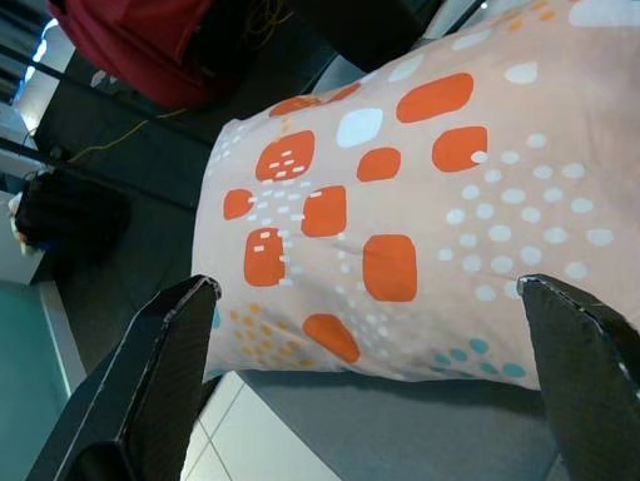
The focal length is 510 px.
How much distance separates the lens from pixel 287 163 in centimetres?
61.9

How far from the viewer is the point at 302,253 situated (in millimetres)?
551

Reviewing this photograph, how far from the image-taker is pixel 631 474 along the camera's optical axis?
7.2 cm

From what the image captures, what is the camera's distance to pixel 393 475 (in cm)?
59.8

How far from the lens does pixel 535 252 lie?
0.392m

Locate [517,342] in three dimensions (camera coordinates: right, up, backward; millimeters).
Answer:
(157, -81, -406)

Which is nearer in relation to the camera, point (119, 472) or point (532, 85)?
point (119, 472)

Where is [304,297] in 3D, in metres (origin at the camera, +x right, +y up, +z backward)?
(-0.016, -0.060, -0.556)

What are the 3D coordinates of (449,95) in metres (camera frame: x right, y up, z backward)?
(0.124, 0.139, -0.493)

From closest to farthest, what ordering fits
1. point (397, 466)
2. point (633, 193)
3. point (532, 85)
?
1. point (633, 193)
2. point (532, 85)
3. point (397, 466)

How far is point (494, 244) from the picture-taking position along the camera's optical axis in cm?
41.5

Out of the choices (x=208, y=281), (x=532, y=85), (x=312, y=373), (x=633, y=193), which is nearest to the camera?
(x=208, y=281)

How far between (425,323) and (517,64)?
0.247 m

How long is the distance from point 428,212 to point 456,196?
28mm

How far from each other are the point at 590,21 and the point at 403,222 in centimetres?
24.0

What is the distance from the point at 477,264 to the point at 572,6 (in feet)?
0.852

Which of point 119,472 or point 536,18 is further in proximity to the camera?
point 536,18

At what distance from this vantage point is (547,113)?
424 millimetres

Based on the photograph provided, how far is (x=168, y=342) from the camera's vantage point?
0.085 metres

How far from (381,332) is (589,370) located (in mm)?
419

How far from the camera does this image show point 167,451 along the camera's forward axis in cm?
8.3

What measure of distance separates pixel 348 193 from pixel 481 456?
30.7 centimetres

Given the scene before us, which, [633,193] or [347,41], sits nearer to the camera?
[633,193]
